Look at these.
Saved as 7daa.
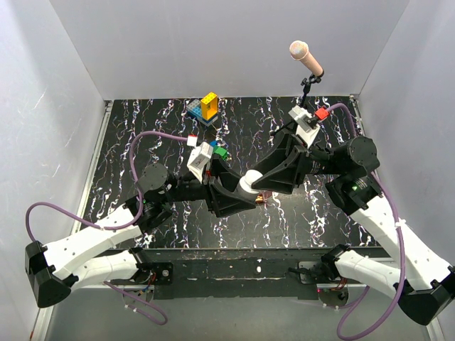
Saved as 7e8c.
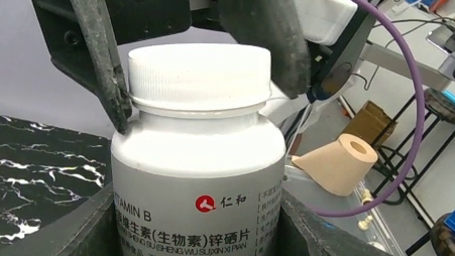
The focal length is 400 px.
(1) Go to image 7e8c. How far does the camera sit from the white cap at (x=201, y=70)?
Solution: Somewhere near 3.6 inches.
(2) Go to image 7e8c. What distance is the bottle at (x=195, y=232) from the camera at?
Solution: It's about 3.9 inches away.
